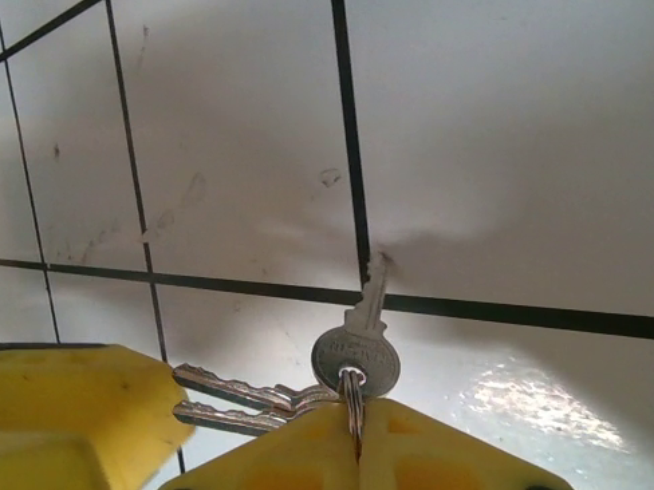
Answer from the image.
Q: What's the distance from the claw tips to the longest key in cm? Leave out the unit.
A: 1.7
